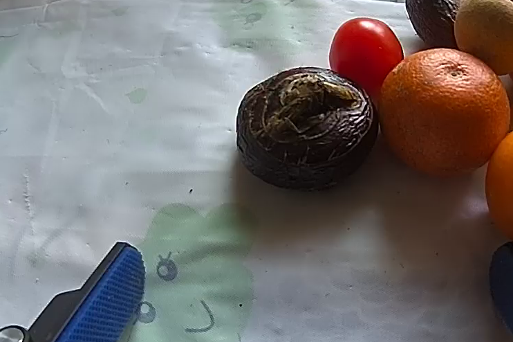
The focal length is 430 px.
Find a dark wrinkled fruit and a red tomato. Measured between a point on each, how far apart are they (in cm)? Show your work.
Dark wrinkled fruit: at (308, 127), depth ≈ 11.5 cm
Red tomato: at (366, 48), depth ≈ 13.3 cm
Offset in the image plane ≈ 3.1 cm
Depth offset = 13.3 - 11.5 = 1.8 cm
Distance = √(offset in the image plane² + depth offset²) = √(3.1² + 1.8²) = 3.6 cm
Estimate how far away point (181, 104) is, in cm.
14.7
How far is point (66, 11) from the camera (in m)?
0.187
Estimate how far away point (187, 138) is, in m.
0.139
